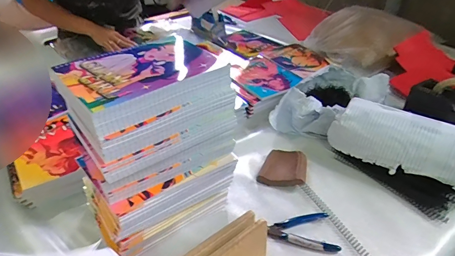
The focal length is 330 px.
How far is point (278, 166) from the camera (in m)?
0.615
